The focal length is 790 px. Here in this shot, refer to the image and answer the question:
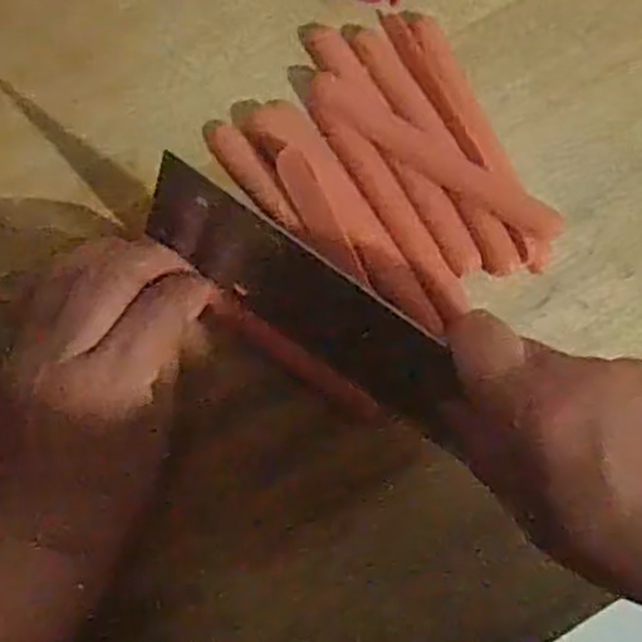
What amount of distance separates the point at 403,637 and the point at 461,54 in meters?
0.260

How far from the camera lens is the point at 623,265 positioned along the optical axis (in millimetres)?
394

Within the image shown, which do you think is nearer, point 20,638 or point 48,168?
point 20,638

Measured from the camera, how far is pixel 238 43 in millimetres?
361

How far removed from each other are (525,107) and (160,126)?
0.563 ft

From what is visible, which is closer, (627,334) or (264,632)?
(264,632)

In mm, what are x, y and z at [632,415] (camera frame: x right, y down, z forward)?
(100, 31, 261)

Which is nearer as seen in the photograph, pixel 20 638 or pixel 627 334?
pixel 20 638

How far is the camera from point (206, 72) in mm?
359

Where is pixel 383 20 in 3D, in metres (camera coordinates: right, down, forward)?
(0.028, -0.137, 0.365)

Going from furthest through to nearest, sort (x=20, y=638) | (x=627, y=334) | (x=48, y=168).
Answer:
(x=627, y=334), (x=48, y=168), (x=20, y=638)

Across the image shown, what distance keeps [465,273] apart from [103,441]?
182 millimetres

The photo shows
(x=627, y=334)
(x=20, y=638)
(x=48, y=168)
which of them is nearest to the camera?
(x=20, y=638)

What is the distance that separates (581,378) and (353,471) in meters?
0.118

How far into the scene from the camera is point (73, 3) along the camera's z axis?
0.349 metres

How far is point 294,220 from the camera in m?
0.352

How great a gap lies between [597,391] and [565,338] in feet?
0.402

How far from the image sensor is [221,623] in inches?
12.99

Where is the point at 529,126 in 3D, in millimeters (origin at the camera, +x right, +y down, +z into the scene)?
(98, -92, 382)

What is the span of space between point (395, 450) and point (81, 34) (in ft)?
0.764

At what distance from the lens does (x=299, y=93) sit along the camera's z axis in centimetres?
36.3

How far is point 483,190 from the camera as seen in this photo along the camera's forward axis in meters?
0.369

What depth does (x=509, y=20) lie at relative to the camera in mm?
377
